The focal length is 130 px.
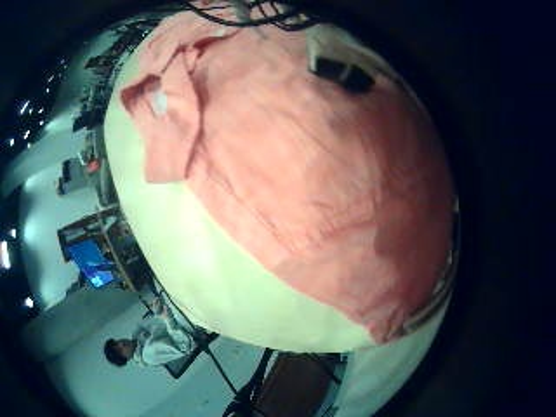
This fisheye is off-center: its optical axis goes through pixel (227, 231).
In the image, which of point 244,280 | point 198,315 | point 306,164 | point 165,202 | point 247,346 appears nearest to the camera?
point 306,164

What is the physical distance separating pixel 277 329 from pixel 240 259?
9.8cm

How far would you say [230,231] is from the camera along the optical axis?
10.3cm

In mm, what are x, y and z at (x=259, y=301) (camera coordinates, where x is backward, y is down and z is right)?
(-118, 70, 32)

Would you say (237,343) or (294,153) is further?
(237,343)

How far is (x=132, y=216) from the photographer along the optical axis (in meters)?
0.257

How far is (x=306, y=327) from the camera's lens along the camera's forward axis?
0.315 feet

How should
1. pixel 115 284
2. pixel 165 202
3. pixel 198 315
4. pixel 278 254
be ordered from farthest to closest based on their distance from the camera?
pixel 115 284
pixel 198 315
pixel 165 202
pixel 278 254

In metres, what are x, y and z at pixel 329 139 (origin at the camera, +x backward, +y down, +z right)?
(-0.047, -0.048, 0.053)

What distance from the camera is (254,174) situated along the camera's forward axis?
7.8 cm

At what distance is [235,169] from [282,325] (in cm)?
15.6

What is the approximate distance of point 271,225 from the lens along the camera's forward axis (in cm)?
8.5

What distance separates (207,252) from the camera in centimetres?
13.4

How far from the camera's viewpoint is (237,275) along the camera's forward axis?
0.122 m

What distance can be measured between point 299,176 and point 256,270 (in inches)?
3.07

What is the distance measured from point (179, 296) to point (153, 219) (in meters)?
0.176

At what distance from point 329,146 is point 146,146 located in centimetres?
19.1

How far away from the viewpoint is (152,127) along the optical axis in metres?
0.115

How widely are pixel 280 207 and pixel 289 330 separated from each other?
0.132 meters

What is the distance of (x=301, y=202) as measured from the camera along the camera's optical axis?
6.9 cm

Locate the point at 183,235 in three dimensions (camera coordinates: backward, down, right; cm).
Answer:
(-15.0, 0.5, -5.2)

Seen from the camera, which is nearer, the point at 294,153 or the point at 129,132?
the point at 294,153
